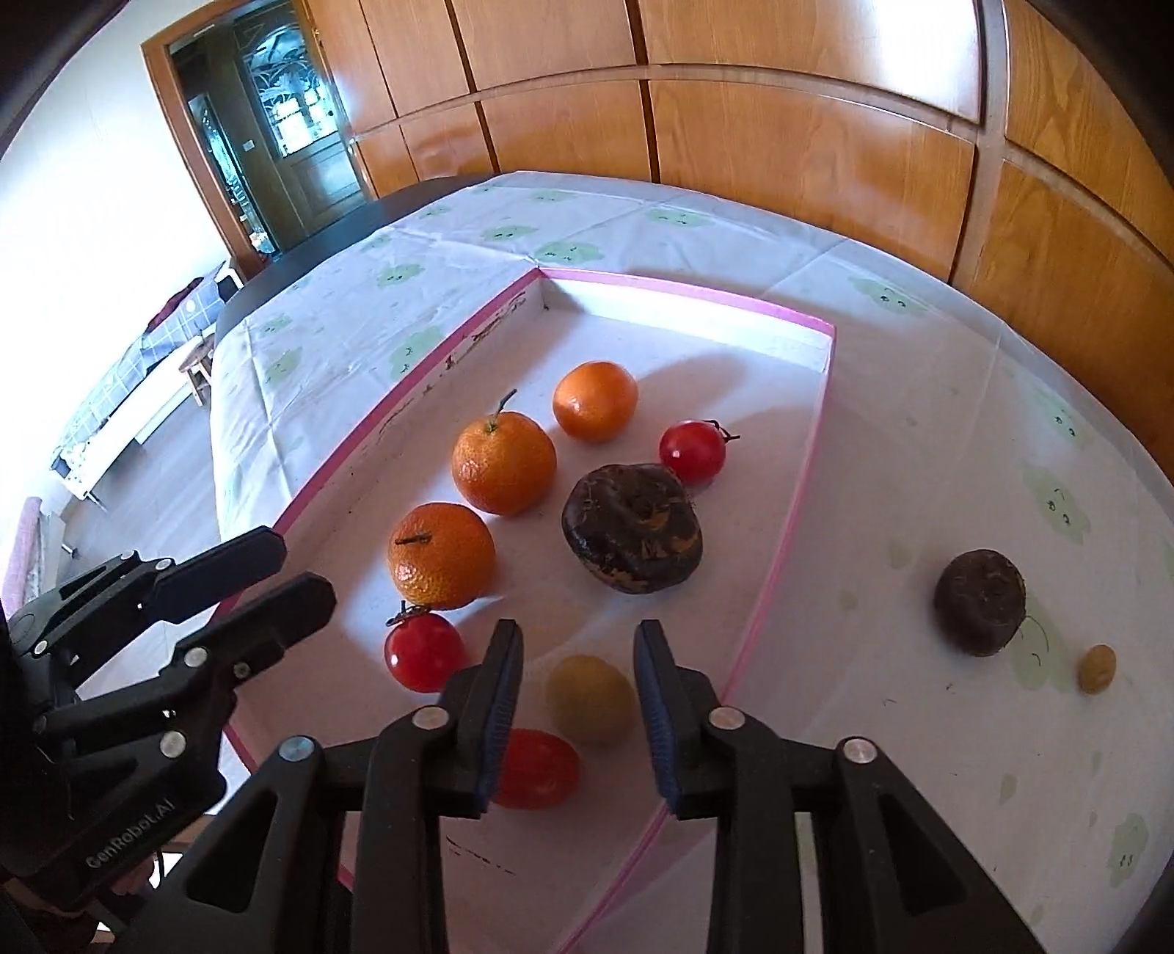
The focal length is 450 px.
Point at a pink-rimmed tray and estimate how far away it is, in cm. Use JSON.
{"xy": [527, 879], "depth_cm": 10.7}
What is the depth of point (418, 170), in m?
0.815
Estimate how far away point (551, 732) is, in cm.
13.5
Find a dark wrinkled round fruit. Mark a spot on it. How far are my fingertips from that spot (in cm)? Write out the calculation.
Where the fingertips would meet: pixel (581, 635), depth: about 12.9 cm
Dark wrinkled round fruit: pixel (629, 521), depth: about 14.1 cm
Ahead = object depth - fingertip depth = 14.1 - 12.9 = 1.2 cm
Right of the fingertips: about 1.5 cm
Down from the fingertips: about -3.3 cm
Distance = sqrt(ahead^2 + right^2 + down^2) = sqrt(1.2^2 + 1.5^2 + (-3.3)^2) = 3.8 cm
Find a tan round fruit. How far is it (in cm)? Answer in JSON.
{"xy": [588, 693], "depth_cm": 12.8}
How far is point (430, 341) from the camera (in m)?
0.286
